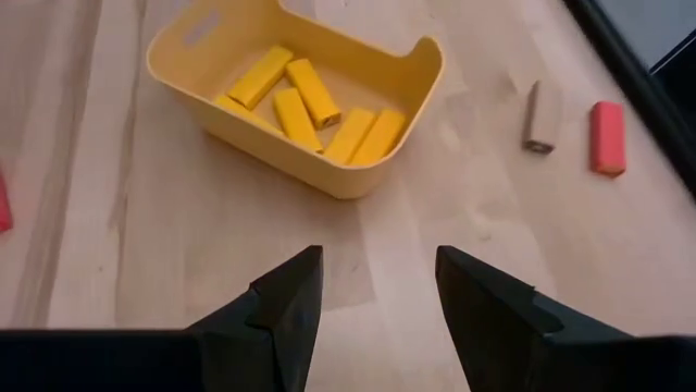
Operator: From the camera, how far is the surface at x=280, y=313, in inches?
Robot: roughly 2.5 inches
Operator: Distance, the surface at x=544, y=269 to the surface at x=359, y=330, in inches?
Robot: roughly 6.0 inches
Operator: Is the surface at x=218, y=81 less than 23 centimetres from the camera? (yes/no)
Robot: no
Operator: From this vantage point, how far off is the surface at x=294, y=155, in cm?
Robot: roughly 25.1 centimetres
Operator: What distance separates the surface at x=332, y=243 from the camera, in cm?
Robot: roughly 27.7 centimetres
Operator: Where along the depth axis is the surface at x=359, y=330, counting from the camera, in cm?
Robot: roughly 25.0 centimetres
